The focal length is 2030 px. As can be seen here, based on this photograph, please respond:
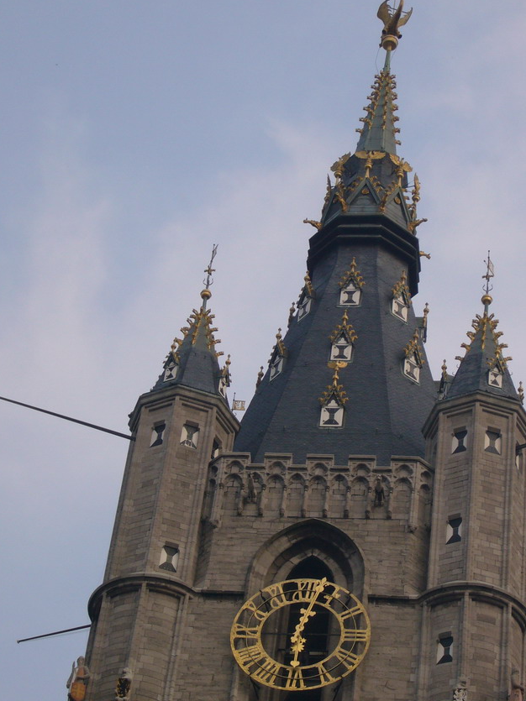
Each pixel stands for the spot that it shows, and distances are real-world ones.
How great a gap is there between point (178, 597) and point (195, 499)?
132 inches

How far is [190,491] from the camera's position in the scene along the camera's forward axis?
55.9 metres

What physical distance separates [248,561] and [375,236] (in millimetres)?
18603

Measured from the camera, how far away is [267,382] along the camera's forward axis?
6488cm

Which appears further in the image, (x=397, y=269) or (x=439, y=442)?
(x=397, y=269)

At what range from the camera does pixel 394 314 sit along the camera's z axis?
2621 inches

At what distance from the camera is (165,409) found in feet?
190

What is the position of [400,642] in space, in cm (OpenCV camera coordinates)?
(352, 748, 5193)

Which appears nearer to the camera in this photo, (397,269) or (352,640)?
(352,640)

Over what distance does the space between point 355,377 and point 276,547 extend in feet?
29.0

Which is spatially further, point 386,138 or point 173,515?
point 386,138

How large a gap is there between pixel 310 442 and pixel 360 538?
531 centimetres

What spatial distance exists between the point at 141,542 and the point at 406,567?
280 inches

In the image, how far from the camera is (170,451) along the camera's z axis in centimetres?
5665

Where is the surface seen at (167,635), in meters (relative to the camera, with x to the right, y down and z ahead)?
(-2.47, 7.37, 52.56)

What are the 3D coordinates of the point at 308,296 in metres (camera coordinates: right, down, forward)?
(1.54, -1.80, 68.05)

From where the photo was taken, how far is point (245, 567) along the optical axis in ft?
179

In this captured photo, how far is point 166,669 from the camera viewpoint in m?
51.8

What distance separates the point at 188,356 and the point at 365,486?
24.1 feet

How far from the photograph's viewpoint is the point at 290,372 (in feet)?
209

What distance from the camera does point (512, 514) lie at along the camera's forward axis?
54.1 m
